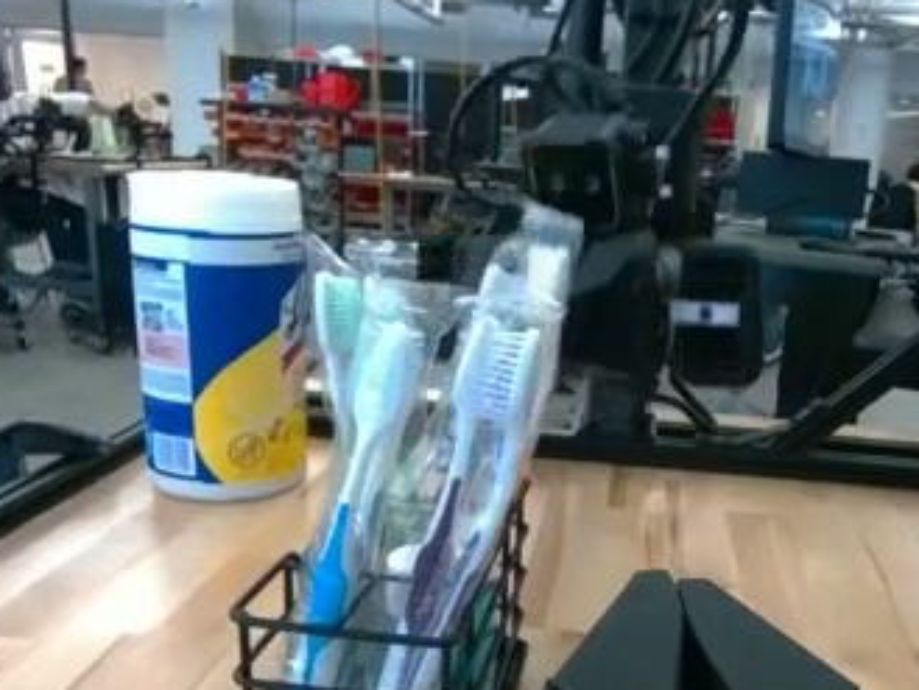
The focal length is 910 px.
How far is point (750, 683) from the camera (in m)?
0.077
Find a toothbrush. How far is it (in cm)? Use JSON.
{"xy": [389, 386], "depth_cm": 29.9}
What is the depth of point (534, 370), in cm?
31.1
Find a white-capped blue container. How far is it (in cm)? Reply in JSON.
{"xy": [222, 297], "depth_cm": 62.5}
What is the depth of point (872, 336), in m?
1.230
